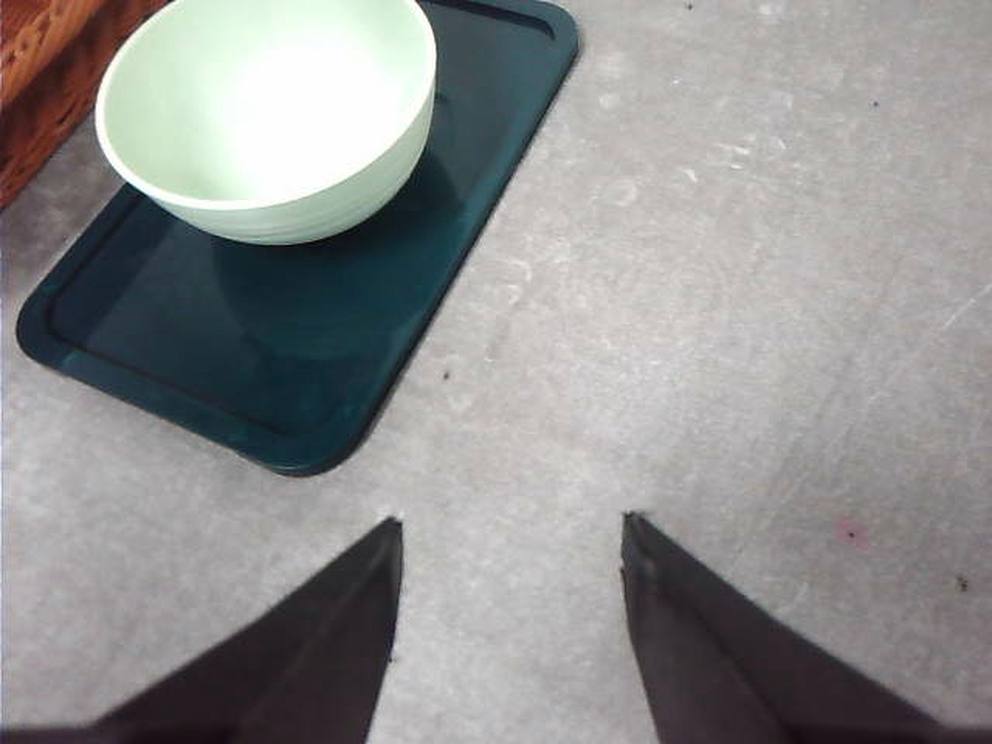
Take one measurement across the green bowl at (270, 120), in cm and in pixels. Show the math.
Real size ≈ 12.4 cm
Edges: (96, 122), (430, 122)
Size in the image = 430 - 96 = 334 px
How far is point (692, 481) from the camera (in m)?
0.256
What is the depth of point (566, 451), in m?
0.264
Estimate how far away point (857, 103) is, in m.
0.329
